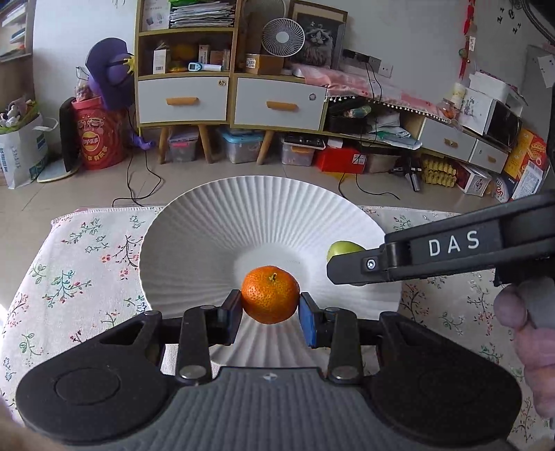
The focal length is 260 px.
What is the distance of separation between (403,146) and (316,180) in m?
0.464

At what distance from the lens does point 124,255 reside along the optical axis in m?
0.223

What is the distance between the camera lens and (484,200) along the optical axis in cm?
132.1

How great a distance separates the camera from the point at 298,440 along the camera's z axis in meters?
0.039

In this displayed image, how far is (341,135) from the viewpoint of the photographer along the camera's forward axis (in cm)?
103.2

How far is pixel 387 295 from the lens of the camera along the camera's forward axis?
0.173 m

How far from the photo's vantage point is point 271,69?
2.795 feet

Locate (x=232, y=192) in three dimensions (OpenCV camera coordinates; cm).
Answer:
(-3.7, -4.6, 25.8)

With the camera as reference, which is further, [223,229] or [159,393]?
[223,229]

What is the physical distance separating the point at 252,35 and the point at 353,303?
1082 mm

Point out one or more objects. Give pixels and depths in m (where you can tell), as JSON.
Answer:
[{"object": "white ribbed plate", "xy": [208, 236], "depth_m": 0.227}, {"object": "red bucket", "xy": [101, 139], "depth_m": 0.896}, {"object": "green fruit", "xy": [343, 249]}, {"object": "orange mandarin", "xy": [271, 294], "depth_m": 0.139}, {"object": "floral tablecloth", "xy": [80, 264], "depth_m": 0.205}]

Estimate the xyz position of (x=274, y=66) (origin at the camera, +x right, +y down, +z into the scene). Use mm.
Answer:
(18, -670, 854)

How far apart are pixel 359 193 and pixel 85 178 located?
1.201 meters

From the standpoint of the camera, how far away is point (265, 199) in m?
0.264

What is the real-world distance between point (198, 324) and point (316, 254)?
164mm

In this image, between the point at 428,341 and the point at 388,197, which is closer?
the point at 428,341

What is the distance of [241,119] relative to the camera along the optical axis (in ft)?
3.084
